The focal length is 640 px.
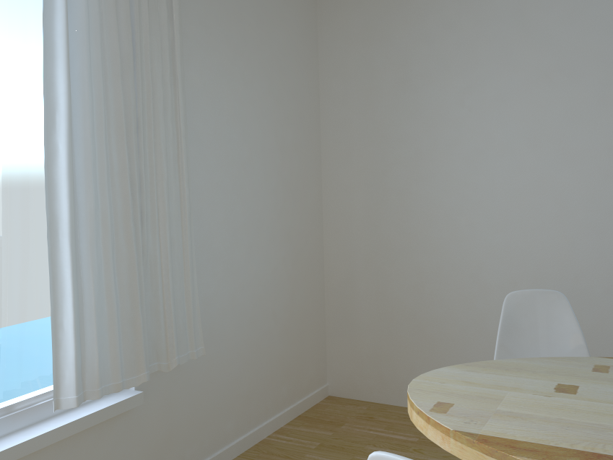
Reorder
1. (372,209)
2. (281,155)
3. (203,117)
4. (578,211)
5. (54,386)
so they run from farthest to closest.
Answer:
(372,209) > (281,155) > (578,211) > (203,117) > (54,386)

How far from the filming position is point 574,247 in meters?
3.42

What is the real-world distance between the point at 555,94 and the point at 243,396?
232 centimetres

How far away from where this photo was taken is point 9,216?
90.4 inches

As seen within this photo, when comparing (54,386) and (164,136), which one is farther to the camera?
(164,136)

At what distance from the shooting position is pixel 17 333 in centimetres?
234

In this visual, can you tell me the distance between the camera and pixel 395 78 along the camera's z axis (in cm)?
384

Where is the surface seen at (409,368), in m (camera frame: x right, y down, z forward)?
(0.63, 0.84, 3.94)

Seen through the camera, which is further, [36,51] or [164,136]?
[164,136]

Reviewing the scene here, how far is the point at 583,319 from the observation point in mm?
3426

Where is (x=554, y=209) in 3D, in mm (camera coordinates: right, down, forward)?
(1353, -114, 3447)

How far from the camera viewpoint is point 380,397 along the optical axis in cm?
406

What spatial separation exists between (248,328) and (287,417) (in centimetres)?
69

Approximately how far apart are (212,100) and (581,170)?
197cm

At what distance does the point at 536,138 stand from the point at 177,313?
2118 millimetres

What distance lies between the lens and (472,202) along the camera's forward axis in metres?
3.67

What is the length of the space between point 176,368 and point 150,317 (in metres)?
0.38

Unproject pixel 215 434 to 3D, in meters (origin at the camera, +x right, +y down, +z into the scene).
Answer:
(-0.44, 1.00, 3.21)

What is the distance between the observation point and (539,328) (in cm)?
274

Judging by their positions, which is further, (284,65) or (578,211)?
(284,65)

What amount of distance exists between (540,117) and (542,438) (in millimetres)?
2249

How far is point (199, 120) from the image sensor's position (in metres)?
3.05

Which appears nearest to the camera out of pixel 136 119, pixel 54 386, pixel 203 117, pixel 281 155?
pixel 54 386
